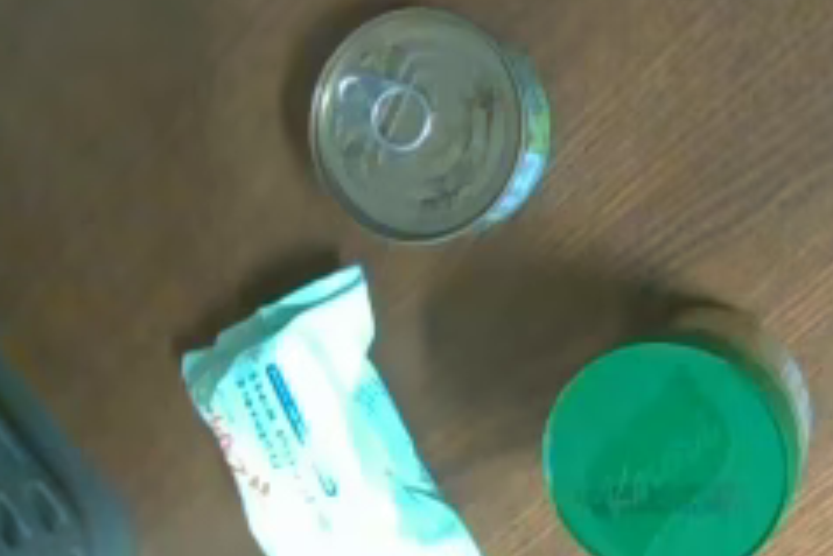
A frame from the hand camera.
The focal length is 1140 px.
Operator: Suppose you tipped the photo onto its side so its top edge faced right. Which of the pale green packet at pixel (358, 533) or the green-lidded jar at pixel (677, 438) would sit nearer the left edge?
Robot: The pale green packet.
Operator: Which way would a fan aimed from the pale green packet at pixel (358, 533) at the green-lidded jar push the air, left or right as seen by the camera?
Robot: Right.
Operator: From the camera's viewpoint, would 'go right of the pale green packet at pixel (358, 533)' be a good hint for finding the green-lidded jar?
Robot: Yes.
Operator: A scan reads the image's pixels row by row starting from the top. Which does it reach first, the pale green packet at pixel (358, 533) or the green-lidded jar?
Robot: The green-lidded jar.
